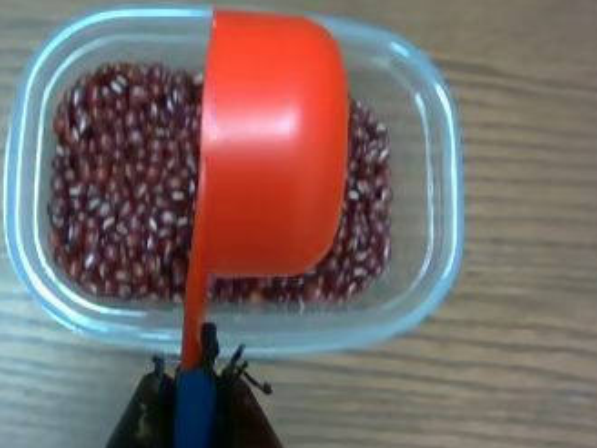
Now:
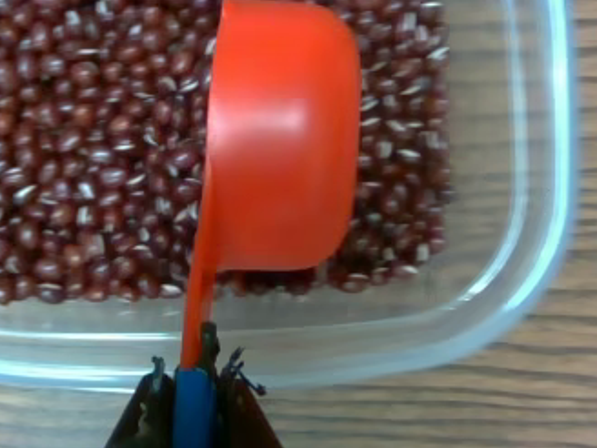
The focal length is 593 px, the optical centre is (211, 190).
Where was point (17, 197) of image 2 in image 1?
[104, 226]
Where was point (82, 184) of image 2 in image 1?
[150, 221]
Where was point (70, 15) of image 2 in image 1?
[151, 106]
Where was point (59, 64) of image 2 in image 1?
[140, 138]
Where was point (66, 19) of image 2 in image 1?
[148, 108]
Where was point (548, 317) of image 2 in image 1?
[448, 339]
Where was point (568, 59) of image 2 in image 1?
[459, 163]
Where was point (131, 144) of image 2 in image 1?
[181, 196]
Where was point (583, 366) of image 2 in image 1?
[469, 376]
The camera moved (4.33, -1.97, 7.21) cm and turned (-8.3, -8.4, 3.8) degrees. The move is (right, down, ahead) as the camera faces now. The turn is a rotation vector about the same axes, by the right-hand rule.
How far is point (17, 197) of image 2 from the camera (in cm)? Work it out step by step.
In image 1: (104, 226)
Lens distortion: small
Without the rotation = (104, 226) rotated by (8.3, 8.4, -3.8) degrees = (192, 144)
Disparity in x = 192 - 17 = 175 px
Pixels from centre = 192 - 211 = -19 px
Depth = (focal length * move right - pixels from centre * move ahead) / disparity = (593 * 4.33 - (-19) * 7.21) / 175 = (2567.69 - (-136.99)) / 175 = 2704.68 / 175 = 15.5 cm
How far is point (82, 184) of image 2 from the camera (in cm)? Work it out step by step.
In image 1: (150, 221)
Lens distortion: small
Without the rotation = (150, 221) rotated by (8.3, 8.4, -3.8) degrees = (237, 136)
Disparity in x = 237 - 82 = 155 px
Pixels from centre = 237 - 211 = 26 px
Depth = (focal length * move right - pixels from centre * move ahead) / disparity = (593 * 4.33 - 26 * 7.21) / 155 = (2567.69 - 187.46) / 155 = 2380.23 / 155 = 15.4 cm
